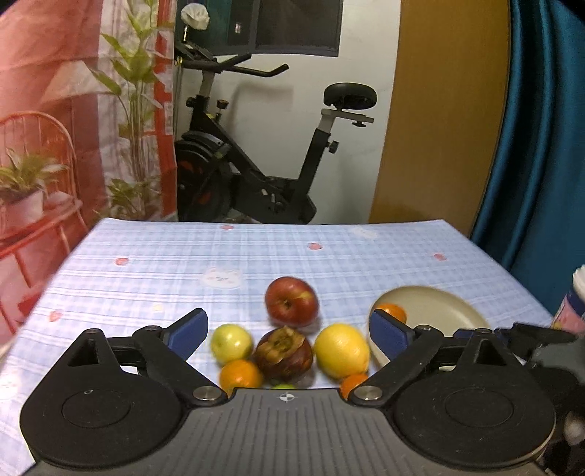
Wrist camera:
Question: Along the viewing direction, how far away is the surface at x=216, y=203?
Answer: Around 46.7 inches

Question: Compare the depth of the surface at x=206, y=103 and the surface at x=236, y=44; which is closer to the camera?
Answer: The surface at x=206, y=103

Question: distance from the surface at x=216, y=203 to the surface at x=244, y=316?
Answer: Around 37.8 inches

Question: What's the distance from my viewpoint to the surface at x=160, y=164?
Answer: Around 36.9 inches

